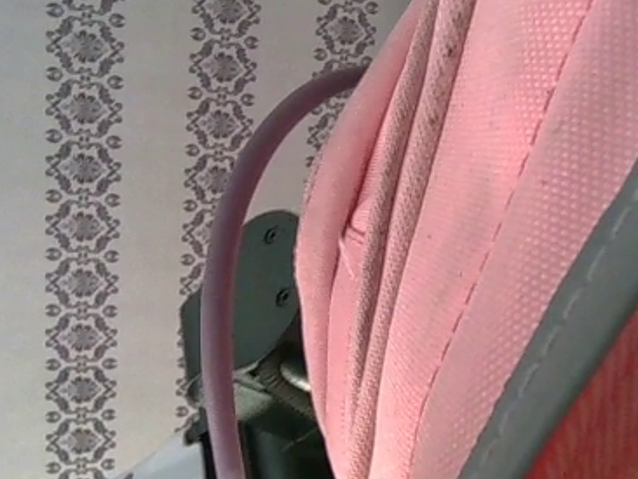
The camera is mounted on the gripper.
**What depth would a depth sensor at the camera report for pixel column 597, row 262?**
68mm.

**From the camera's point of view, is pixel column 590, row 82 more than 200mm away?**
No.

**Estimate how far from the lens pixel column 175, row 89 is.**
764mm.

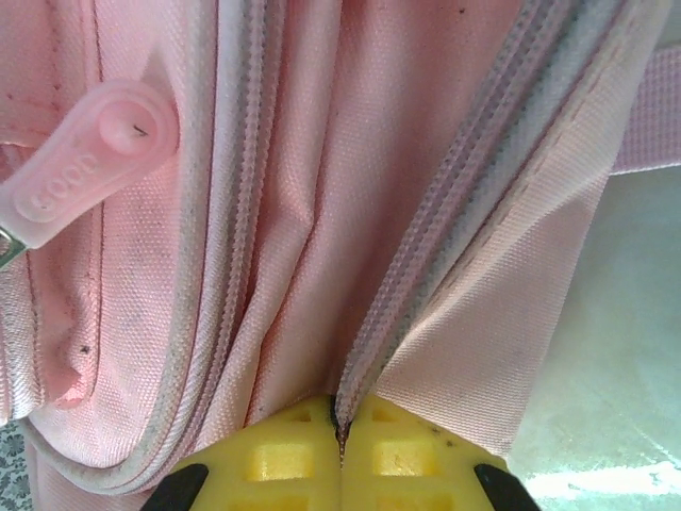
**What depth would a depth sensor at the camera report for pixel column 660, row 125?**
93mm.

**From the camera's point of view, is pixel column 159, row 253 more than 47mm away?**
Yes.

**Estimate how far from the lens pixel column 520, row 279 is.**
97mm.

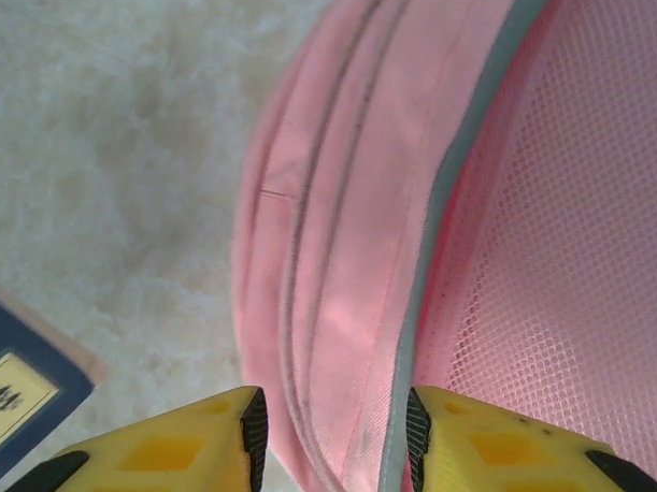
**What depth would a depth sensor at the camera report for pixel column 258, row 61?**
328mm.

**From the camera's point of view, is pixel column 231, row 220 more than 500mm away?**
No.

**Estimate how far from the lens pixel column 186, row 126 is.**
366mm.

